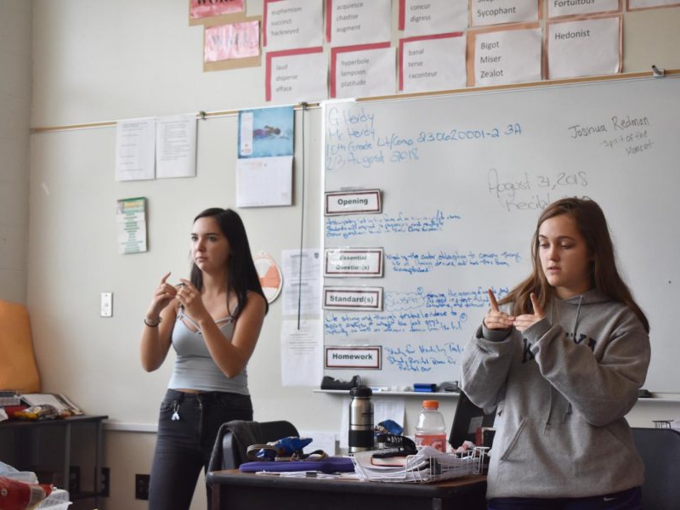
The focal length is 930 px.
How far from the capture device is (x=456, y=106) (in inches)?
153

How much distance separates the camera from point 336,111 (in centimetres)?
409

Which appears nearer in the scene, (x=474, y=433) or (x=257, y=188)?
(x=474, y=433)

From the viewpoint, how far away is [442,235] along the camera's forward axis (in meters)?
3.87

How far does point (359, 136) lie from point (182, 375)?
1.51 m

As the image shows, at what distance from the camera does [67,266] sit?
4.63 meters

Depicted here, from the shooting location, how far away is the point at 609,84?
12.0 ft

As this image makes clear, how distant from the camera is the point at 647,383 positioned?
354 cm

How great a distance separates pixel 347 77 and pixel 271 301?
104 cm

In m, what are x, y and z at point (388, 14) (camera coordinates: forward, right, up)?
(4.06, 0.21, 1.05)

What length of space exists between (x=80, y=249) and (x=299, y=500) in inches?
115

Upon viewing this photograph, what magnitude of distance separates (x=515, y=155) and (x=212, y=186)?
1.42m

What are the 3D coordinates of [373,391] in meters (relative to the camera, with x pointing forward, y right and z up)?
(3.86, 0.14, -0.56)

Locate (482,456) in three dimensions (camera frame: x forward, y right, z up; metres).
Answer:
(2.11, 0.32, -0.45)

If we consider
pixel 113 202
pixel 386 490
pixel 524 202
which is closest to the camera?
pixel 386 490

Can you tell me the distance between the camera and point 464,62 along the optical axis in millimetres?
3911

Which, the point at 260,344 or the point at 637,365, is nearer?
the point at 637,365

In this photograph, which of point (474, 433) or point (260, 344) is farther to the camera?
point (260, 344)

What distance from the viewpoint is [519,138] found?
3781 mm

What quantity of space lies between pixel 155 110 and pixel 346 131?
1.02m

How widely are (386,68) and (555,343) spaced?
7.85 feet

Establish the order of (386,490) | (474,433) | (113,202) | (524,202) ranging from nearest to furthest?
(386,490) < (474,433) < (524,202) < (113,202)

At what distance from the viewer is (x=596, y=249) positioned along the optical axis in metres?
2.04
